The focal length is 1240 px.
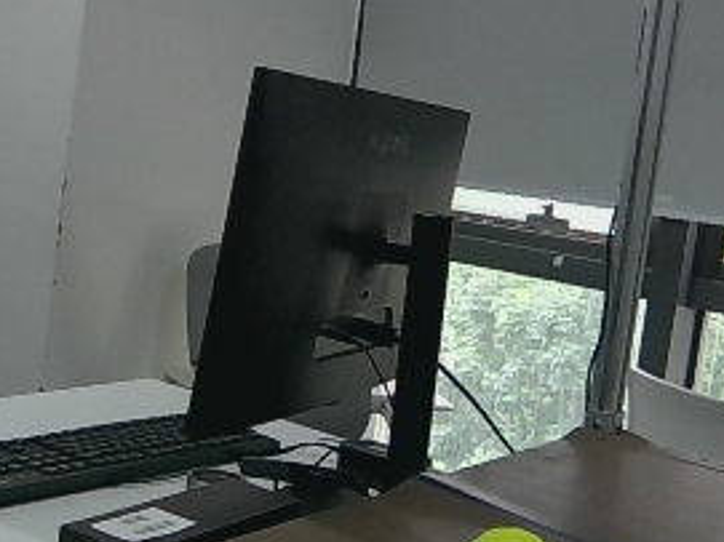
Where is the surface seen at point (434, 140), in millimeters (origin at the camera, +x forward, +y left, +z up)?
(1389, -80, 147)

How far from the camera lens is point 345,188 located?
1195 millimetres

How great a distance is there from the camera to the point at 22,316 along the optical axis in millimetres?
2432

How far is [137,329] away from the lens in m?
2.618

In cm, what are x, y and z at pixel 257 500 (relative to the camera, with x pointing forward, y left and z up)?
(112.7, 9.5, -20.8)

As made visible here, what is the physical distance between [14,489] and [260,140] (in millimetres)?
462

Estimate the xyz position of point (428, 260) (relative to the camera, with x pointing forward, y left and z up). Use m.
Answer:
(1.220, -0.065, 0.011)

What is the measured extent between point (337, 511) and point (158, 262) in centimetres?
170.8

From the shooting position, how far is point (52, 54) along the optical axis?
2.399m

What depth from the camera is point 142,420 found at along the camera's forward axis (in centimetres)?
152.4

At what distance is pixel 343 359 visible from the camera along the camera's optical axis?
1273 millimetres

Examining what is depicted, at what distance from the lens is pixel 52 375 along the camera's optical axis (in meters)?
2.428

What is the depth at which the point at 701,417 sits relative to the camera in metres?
2.133

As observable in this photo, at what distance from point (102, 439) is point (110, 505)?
0.175 meters

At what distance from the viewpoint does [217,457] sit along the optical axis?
143.6 centimetres
